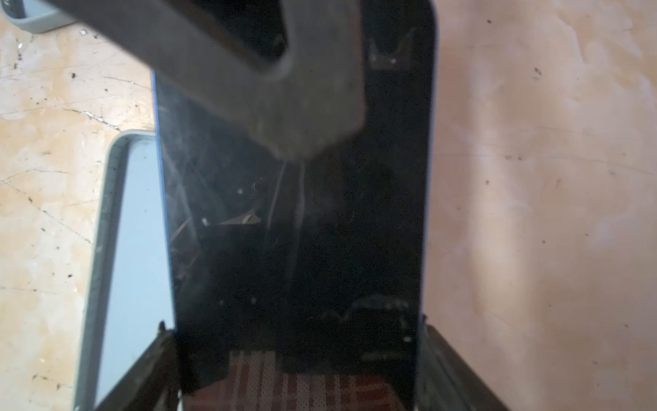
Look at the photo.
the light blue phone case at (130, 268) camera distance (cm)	14.8
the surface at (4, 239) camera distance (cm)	14.3
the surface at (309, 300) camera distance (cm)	8.9
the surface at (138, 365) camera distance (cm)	7.6
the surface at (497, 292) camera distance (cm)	16.1
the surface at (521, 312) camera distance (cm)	16.2
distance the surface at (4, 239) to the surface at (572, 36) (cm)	30.4
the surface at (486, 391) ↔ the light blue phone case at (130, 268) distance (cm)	15.2
